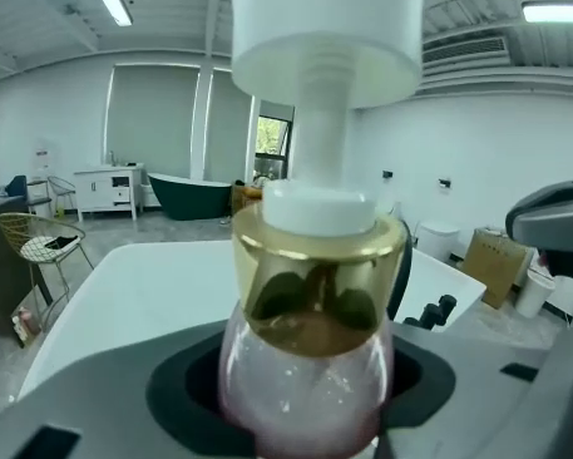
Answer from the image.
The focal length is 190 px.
(1) Which lies at the greater depth: pixel (468, 296) or pixel (202, 181)? Reply in plain English.
Solution: That would be pixel (202, 181).
(2) camera to pixel (469, 200) distance pls
Report lengths in m. Reply in plain English.
Solution: That's 1.88 meters.
(3) Which one is more in the foreground, pixel (142, 277) or pixel (268, 105)? Reply in plain English.
Solution: Should be pixel (142, 277).
(4) What distance is pixel (458, 202) from the camera at? Report lengths in m. Reply in plain English.
Solution: It's roughly 2.03 meters from the lens.
